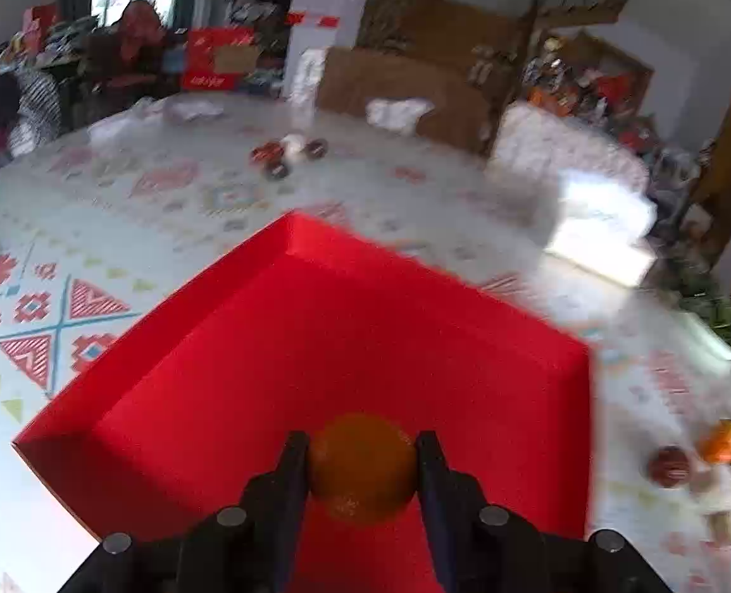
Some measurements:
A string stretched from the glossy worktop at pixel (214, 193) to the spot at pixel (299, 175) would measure 4 inches.
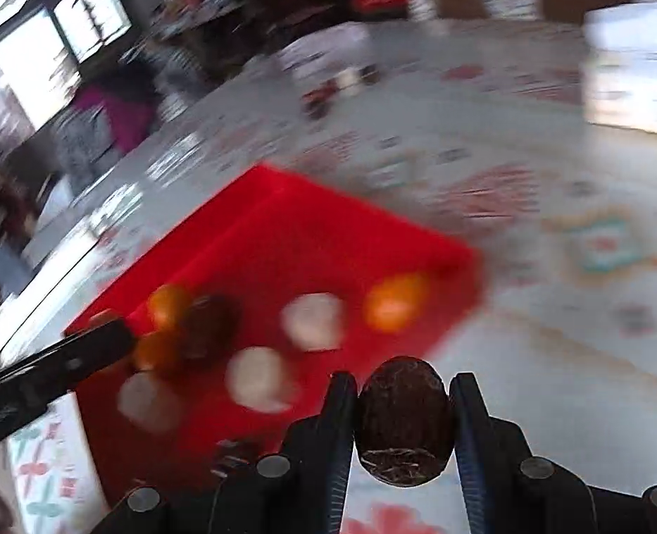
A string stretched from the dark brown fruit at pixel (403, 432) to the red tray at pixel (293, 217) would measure 10 inches.
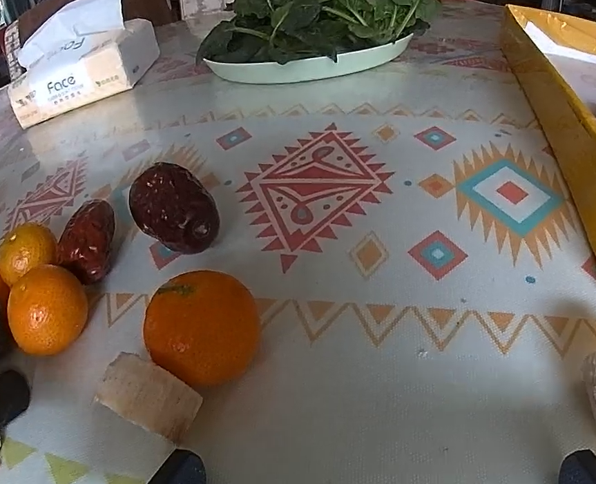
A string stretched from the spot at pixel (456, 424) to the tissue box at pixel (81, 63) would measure 16 inches.
